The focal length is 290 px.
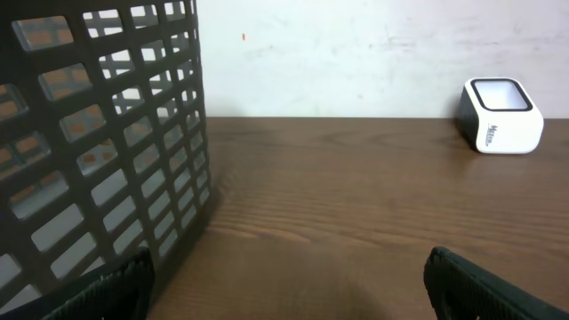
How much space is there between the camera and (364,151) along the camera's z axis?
18.78 inches

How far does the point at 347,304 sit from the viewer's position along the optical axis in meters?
0.254

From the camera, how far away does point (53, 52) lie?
0.456 ft

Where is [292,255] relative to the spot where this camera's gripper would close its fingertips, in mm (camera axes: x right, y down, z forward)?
(7, 66, 208)

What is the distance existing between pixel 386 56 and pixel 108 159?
492 mm

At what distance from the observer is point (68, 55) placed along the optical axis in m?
0.146

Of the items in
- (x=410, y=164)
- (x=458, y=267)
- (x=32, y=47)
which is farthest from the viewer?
(x=410, y=164)

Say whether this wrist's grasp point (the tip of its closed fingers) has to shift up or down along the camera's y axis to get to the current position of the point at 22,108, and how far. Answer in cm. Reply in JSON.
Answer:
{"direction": "up", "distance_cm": 5.8}

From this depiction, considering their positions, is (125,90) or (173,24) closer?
(125,90)

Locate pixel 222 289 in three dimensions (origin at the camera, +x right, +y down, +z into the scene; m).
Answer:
(-0.061, 0.123, 0.274)

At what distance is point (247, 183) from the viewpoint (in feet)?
1.377

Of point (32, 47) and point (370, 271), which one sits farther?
point (370, 271)

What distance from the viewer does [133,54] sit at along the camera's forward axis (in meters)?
0.187

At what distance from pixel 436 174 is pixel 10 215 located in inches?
17.31

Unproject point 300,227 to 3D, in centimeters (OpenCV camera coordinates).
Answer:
(1.5, 7.8, 33.8)

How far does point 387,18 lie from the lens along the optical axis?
1.620ft

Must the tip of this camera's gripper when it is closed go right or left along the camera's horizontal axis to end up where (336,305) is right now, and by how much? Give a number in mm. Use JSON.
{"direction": "right", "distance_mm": 44}

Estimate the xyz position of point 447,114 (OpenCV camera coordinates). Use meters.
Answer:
(0.315, -0.091, 0.564)

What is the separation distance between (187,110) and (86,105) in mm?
101

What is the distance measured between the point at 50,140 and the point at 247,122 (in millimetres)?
475

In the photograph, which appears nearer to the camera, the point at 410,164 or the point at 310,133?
the point at 410,164

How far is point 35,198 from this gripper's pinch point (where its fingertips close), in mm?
131

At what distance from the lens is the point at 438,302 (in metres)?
0.088

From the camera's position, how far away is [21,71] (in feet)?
0.417

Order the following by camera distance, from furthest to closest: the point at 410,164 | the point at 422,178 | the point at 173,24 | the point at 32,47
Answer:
the point at 410,164
the point at 422,178
the point at 173,24
the point at 32,47

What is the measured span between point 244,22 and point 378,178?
1.226ft

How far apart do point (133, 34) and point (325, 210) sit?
10.63 inches
